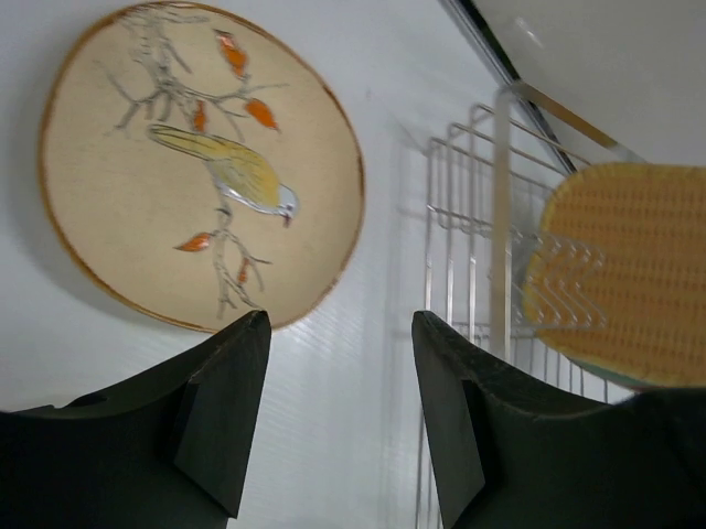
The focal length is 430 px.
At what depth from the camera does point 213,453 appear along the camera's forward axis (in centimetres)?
9.3

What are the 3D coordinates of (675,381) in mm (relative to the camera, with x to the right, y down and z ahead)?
(279, 97, 373)

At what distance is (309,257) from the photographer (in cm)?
30.6

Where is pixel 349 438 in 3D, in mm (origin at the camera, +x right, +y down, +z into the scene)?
(-5, 129, 332)

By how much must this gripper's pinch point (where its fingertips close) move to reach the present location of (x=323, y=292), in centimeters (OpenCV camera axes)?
(-1.7, -0.1, 15.1)

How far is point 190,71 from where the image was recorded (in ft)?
0.861

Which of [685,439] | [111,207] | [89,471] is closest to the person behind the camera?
[685,439]

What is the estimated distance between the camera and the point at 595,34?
448mm

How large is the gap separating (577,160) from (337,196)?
441 millimetres

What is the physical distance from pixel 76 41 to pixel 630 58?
20.06 inches

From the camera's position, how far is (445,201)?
0.425 m

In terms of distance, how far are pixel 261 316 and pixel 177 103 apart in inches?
7.17

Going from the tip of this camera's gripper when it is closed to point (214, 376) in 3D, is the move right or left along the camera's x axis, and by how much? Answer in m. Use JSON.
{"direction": "left", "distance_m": 0.025}

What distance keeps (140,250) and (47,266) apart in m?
0.045

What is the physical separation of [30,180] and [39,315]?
0.070 m

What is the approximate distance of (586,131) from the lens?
1.303 ft

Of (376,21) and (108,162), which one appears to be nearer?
(108,162)

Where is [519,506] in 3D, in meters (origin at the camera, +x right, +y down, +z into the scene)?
(0.024, 0.034, 0.062)

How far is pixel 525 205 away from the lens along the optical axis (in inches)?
20.33

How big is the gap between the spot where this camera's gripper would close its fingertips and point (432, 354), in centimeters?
4.4

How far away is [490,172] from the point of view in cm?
47.8

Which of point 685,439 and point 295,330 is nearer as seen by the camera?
point 685,439

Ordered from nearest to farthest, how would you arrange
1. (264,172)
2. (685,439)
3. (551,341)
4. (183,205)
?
(685,439) < (183,205) < (264,172) < (551,341)

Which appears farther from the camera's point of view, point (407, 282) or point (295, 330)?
point (407, 282)

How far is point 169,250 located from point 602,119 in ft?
1.739

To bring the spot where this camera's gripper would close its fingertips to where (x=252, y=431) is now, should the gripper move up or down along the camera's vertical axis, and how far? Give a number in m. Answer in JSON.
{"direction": "down", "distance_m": 0.031}

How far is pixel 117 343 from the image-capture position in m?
0.240
